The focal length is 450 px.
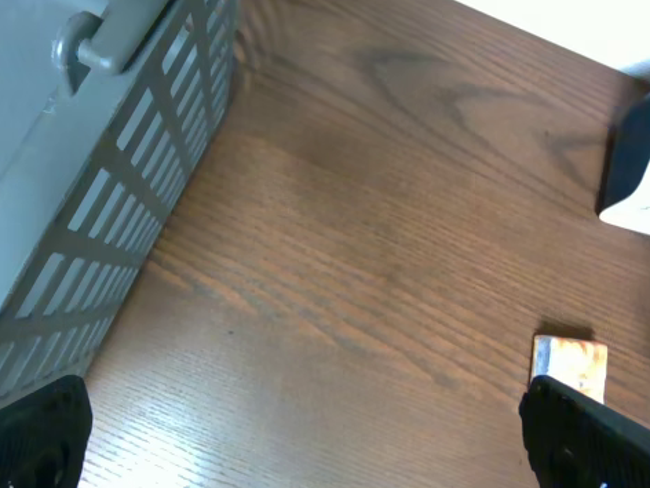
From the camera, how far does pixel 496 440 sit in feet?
1.281

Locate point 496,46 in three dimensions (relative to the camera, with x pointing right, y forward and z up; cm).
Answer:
(16.6, 44.0, 19.1)

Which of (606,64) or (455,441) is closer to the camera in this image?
(455,441)

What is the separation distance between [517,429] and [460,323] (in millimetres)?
104

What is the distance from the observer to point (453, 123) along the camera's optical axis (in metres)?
0.421

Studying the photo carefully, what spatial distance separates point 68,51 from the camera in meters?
0.153

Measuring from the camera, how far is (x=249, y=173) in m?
0.382

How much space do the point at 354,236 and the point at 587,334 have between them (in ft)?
0.763

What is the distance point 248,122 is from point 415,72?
16.3cm

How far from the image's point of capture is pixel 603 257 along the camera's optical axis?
1.409ft

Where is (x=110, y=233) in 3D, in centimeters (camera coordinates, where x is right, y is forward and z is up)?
(-11.0, 22.4, 0.5)

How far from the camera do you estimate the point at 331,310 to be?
0.379 m

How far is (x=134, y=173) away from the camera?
0.699 ft

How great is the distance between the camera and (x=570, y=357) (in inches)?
14.98

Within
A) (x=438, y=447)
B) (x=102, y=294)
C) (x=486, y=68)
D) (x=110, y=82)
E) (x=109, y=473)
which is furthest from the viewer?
(x=486, y=68)

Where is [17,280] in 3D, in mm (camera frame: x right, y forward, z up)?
(-104, 144, -12)

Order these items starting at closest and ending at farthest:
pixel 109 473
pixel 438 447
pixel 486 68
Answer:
pixel 109 473 → pixel 438 447 → pixel 486 68

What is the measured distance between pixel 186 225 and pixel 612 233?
39.2 centimetres

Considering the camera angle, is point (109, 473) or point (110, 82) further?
point (109, 473)

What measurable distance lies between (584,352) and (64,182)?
400 mm

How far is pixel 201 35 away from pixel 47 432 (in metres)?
0.197

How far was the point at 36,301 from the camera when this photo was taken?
17.1cm

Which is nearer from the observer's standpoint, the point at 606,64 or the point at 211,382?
the point at 211,382
